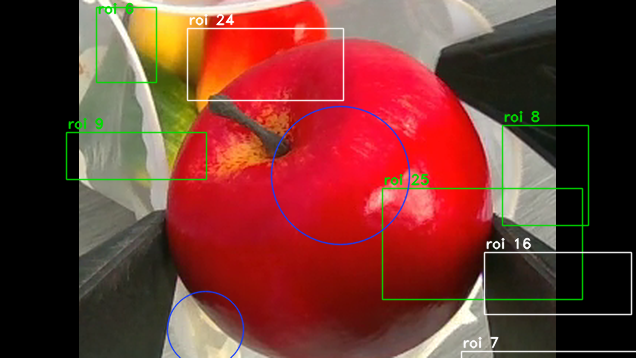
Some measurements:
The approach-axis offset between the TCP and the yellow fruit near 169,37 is 17.5cm.
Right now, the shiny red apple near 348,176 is 4.0cm from the gripper tips.
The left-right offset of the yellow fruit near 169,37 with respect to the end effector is 9.0cm to the left.
